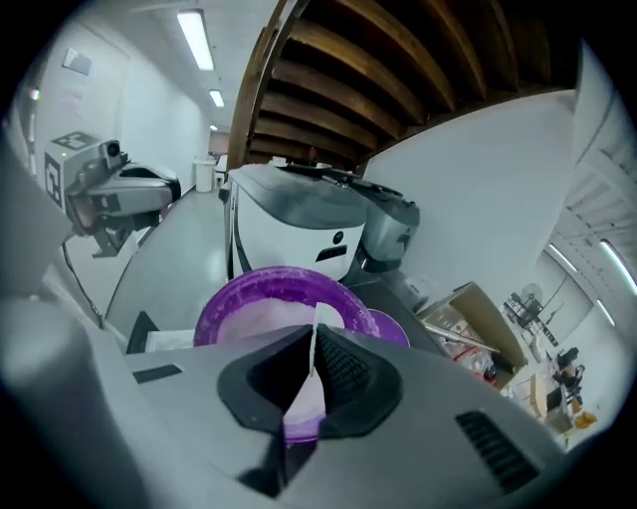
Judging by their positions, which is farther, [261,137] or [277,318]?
[261,137]

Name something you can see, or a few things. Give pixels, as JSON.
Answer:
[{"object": "thin white spoon", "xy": [313, 348]}]

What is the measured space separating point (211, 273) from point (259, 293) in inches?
54.13

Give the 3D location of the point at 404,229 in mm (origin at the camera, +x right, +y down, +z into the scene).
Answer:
(567, -152, 914)

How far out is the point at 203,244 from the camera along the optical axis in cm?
148.4

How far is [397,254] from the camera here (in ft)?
3.47

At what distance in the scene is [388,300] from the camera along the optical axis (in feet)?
1.40

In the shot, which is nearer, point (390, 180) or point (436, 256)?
point (436, 256)

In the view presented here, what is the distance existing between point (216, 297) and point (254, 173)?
49.9 cm

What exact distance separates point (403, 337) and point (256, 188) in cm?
58.8

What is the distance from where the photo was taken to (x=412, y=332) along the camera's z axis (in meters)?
0.34

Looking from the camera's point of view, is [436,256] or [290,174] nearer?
[290,174]

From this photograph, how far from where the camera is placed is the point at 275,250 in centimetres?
45.1

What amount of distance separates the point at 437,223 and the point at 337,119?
122.0 centimetres

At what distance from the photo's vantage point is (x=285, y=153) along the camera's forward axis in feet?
4.55

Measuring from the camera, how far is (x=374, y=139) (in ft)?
4.20

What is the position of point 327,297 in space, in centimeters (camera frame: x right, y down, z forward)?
(1.1, 6.2, 19.5)

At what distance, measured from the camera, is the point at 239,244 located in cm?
54.0
